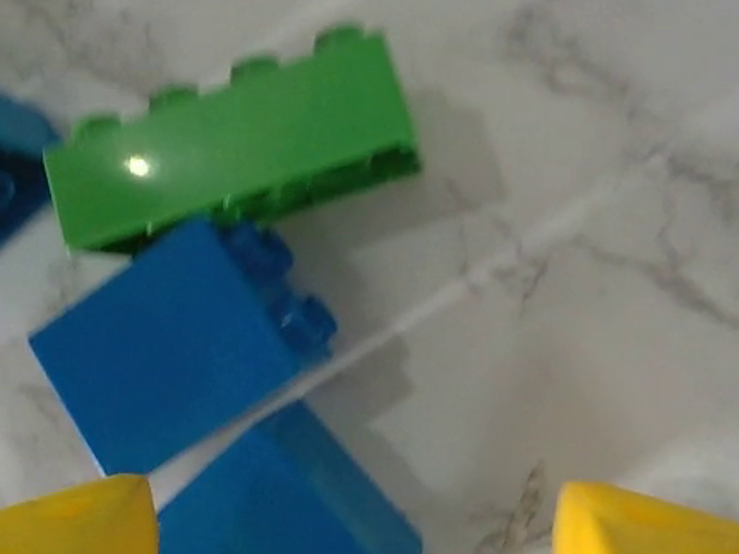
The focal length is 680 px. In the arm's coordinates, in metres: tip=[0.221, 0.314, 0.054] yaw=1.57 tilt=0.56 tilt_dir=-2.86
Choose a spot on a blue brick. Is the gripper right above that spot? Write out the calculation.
Blue brick: pixel (294, 544)
Where the gripper would land: (393, 455)
Gap right in the picture ≈ -0.012 m
Gap up in the picture ≈ -0.009 m
Picture right, in the arm's axes = (cos(yaw), sin(yaw)) = (cos(1.57), sin(1.57)) = (0.001, 1.000)
Picture up, in the arm's axes = (-sin(yaw), cos(yaw)) = (-1.000, 0.001)
Move = gap right × picture right + gap up × picture up = -0.012 × (0.001, 1.000) + (-0.009) × (-1.000, 0.001) = (0.009, -0.012) m
Goal = tip + move = (0.221, 0.314) + (0.009, -0.012) = (0.230, 0.302) m
Length of the move = √(0.009² + (-0.012)²) = 0.015 m
Lined up (within 0.02 m)? 0.015 < 0.02, so yes
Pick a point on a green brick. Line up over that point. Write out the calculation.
Green brick: pixel (232, 158)
Where the gripper would land: (393, 455)
Gap right in the picture ≈ -0.023 m
Gap up in the picture ≈ 0.054 m
Picture right, in the arm's axes = (cos(yaw), sin(yaw)) = (cos(1.57), sin(1.57)) = (0.001, 1.000)
Picture up, in the arm's axes = (-sin(yaw), cos(yaw)) = (-1.000, 0.001)
Move = gap right × picture right + gap up × picture up = -0.023 × (0.001, 1.000) + 0.054 × (-1.000, 0.001) = (-0.054, -0.023) m
Goal = tip + move = (0.221, 0.314) + (-0.054, -0.023) = (0.167, 0.291) m
Length of the move = √((-0.054)² + (-0.023)²) = 0.059 m
Lined up already (within 0.02 m)? 0.059 ≥ 0.02, so no
